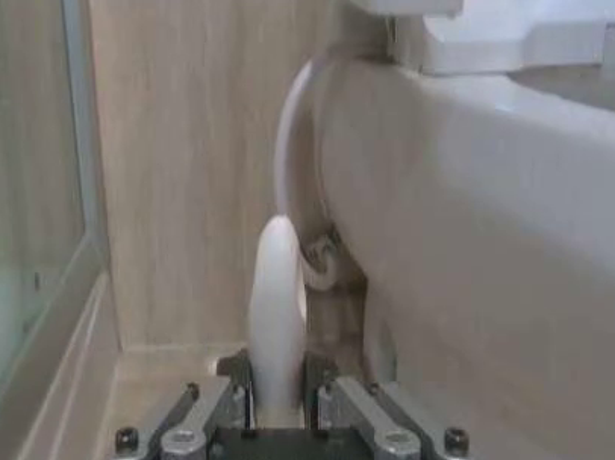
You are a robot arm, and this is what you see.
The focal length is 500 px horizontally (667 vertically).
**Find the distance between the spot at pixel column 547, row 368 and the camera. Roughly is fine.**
Its depth is about 35 cm.

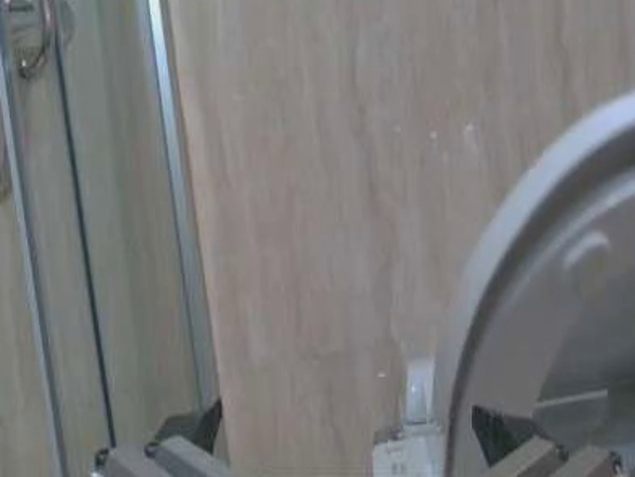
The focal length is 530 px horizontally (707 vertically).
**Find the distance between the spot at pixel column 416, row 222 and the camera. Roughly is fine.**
Its depth is about 107 cm.

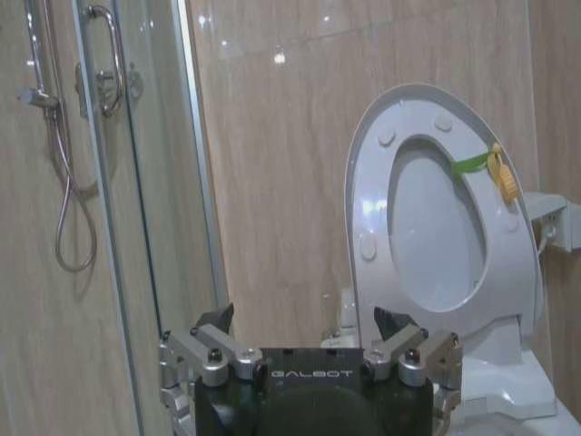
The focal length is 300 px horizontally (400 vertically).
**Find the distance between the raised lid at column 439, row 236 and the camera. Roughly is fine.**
Its depth is about 70 cm.

